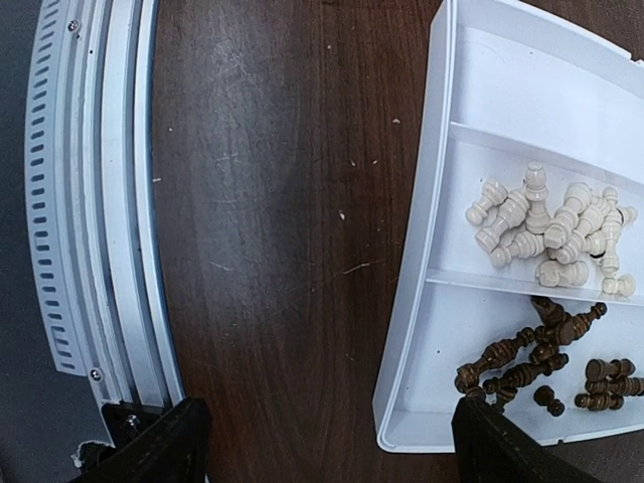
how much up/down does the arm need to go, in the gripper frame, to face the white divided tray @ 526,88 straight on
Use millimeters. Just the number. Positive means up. 104
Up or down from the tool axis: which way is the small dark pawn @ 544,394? down
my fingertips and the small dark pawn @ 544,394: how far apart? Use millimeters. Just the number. 203
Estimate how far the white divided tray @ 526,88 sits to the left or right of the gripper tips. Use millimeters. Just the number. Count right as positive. 127
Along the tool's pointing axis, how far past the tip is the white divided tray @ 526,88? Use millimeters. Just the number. 142
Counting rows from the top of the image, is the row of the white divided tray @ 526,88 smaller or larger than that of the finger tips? smaller
